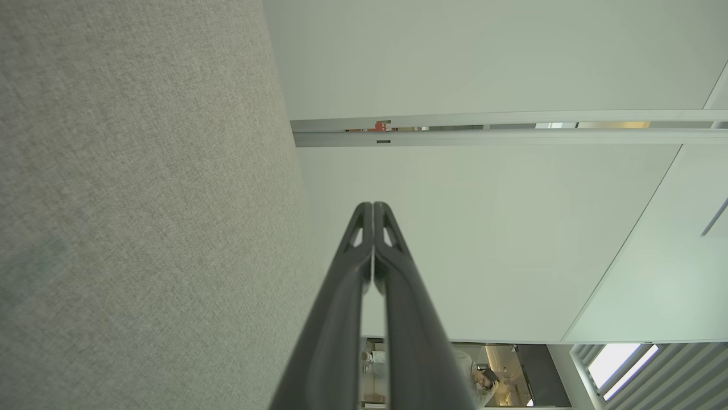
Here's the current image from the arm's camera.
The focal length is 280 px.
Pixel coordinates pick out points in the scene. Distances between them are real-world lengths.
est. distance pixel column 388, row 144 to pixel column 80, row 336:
66.0 cm.
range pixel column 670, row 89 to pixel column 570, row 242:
48.5 cm.
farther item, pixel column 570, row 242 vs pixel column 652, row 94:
Pixel column 570, row 242.
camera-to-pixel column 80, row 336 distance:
12.0 cm.
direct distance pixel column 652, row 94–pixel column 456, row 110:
46.7 cm.
